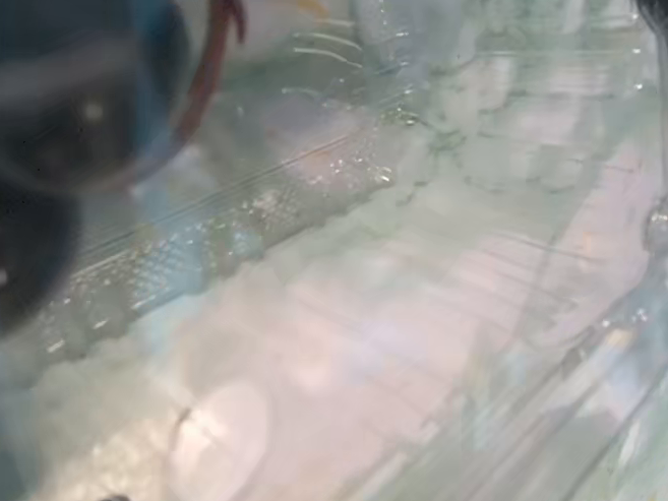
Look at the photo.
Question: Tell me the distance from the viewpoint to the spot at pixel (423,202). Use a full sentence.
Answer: From where the picture was taken, the spot at pixel (423,202) is about 6.2in away.

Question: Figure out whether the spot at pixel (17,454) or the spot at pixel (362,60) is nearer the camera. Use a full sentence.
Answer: Comparing the spot at pixel (362,60) with the spot at pixel (17,454), the nearer to the camera is the spot at pixel (17,454).

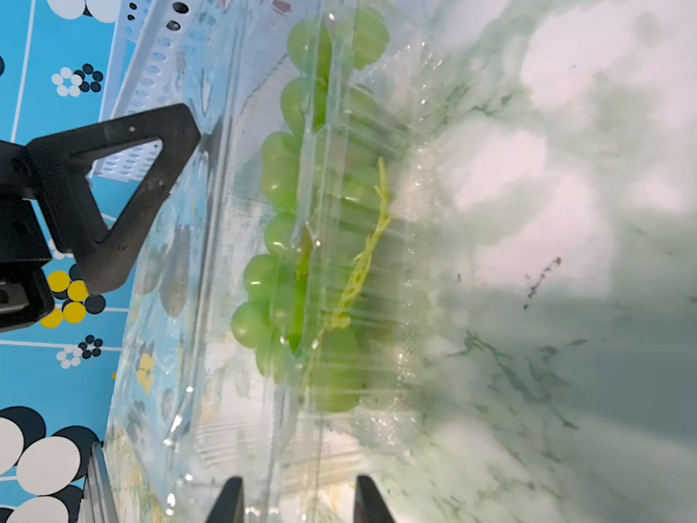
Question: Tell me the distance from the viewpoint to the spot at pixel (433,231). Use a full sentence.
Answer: From where the picture was taken, the spot at pixel (433,231) is about 5.9in away.

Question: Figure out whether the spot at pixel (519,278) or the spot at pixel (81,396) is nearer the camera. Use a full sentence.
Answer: Comparing the spot at pixel (81,396) with the spot at pixel (519,278), the nearer to the camera is the spot at pixel (519,278).

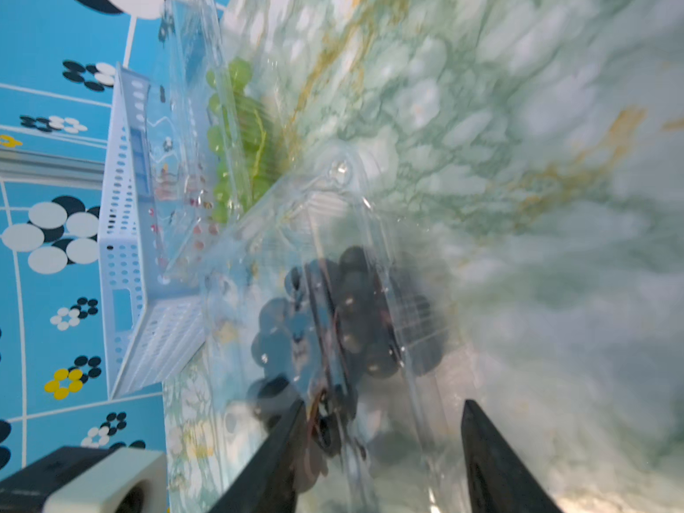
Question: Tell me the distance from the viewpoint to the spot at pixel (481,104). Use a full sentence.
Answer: From where the picture was taken, the spot at pixel (481,104) is about 4.7in away.

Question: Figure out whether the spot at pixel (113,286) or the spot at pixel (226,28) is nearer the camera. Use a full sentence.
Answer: Comparing the spot at pixel (226,28) with the spot at pixel (113,286), the nearer to the camera is the spot at pixel (226,28).

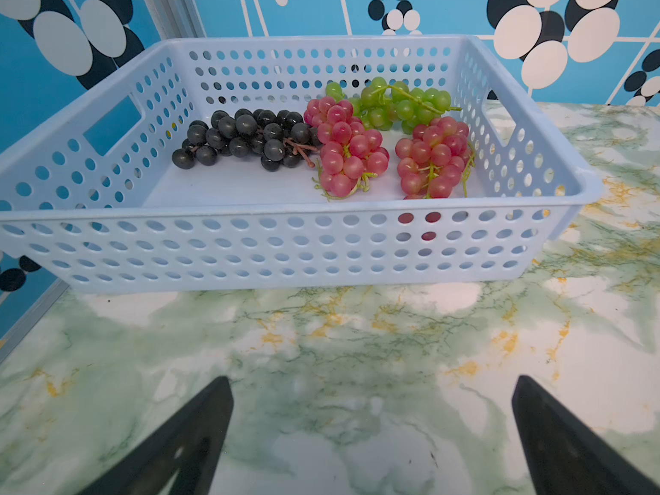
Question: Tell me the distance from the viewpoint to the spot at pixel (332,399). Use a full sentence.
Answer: From where the picture was taken, the spot at pixel (332,399) is about 6.7in away.

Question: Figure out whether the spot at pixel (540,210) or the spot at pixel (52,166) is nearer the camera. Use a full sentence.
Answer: Comparing the spot at pixel (52,166) with the spot at pixel (540,210), the nearer to the camera is the spot at pixel (540,210).

